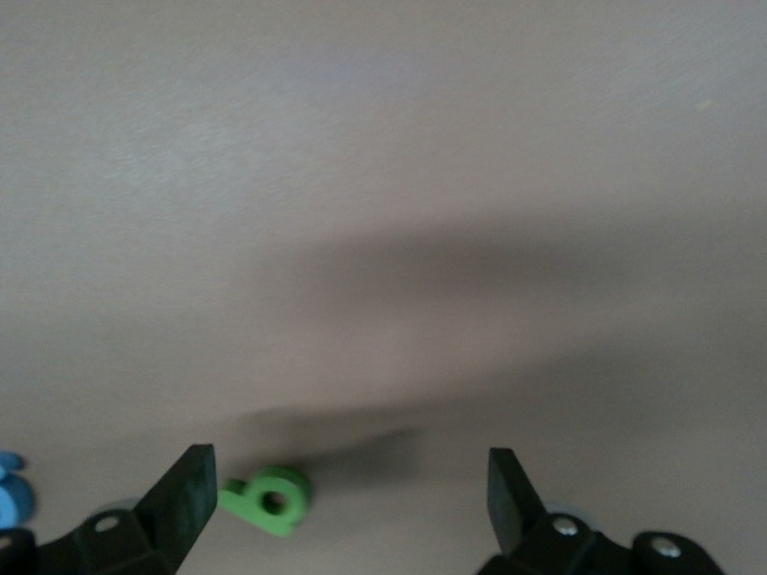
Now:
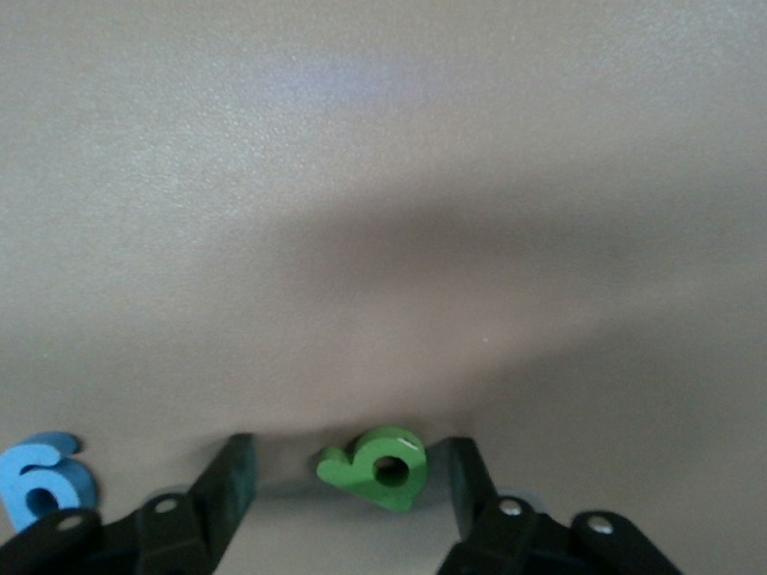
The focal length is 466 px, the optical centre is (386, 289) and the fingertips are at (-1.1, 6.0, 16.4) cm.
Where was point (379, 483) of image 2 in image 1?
[264, 511]
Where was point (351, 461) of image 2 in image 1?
[243, 493]
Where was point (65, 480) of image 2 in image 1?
[8, 496]
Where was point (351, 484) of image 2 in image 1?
[242, 511]
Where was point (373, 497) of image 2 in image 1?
[260, 523]
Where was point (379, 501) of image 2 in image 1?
[265, 526]
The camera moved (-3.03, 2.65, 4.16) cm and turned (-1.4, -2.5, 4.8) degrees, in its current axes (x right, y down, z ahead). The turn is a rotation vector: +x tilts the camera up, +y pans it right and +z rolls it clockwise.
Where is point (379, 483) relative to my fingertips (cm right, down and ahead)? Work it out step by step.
In image 1: (264, 511)
Lens distortion: small
Corrected for the turn = (264, 511) rotated by (1.4, 2.5, -4.8) degrees = (305, 504)
Disparity in x = 305 - 379 = -74 px
Pixels from centre = 305 - 386 = -81 px
Depth = (focal length · move right - pixels from centre · move ahead) / disparity = (466 · (-3.03) - (-81) · 4.16) / (-74) = (-1411.98 - (-336.96)) / (-74) = -1075.02 / (-74) = 14.5 cm
Right of the camera = (x - centre x) · depth / focal length = (379 - 386) · 14.5 / 466 = -0.2 cm
Down from the camera = (y - centre y) · depth / focal length = (483 - 289) · 14.5 / 466 = 6.0 cm
Offset = (right, down, depth) - fingertips = (-0.2, 6.0, 14.5) - (-1.1, 6.0, 16.4) = (0.9, 0.0, -1.9) cm
Is that point where the fingertips would close? yes
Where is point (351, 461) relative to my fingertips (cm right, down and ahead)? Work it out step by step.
In image 1: (243, 493)
Lens distortion: small
Corrected for the turn = (243, 493) rotated by (1.4, 2.5, -4.8) degrees = (283, 487)
Disparity in x = 283 - 351 = -68 px
Pixels from centre = 283 - 386 = -103 px
Depth = (focal length · move right - pixels from centre · move ahead) / disparity = (466 · (-3.03) - (-103) · 4.16) / (-68) = (-1411.98 - (-428.48)) / (-68) = -983.5 / (-68) = 14.5 cm
Right of the camera = (x - centre x) · depth / focal length = (351 - 386) · 14.5 / 466 = -1.1 cm
Down from the camera = (y - centre y) · depth / focal length = (461 - 289) · 14.5 / 466 = 5.4 cm
Offset = (right, down, depth) - fingertips = (-1.1, 5.4, 14.5) - (-1.1, 6.0, 16.4) = (0.0, -0.6, -1.9) cm
Is that point where the fingertips would close? yes
